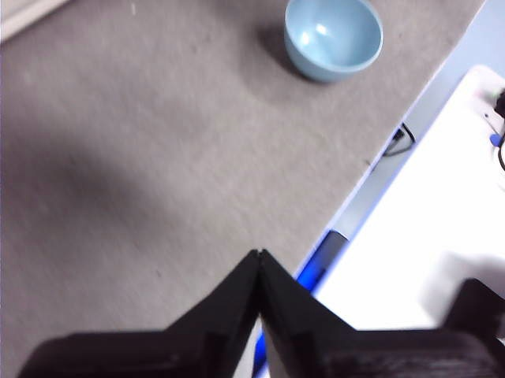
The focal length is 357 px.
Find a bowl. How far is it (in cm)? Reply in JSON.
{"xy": [333, 35], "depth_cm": 47.7}
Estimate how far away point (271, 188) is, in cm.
40.4
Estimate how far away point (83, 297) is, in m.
0.336
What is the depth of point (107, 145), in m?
0.384
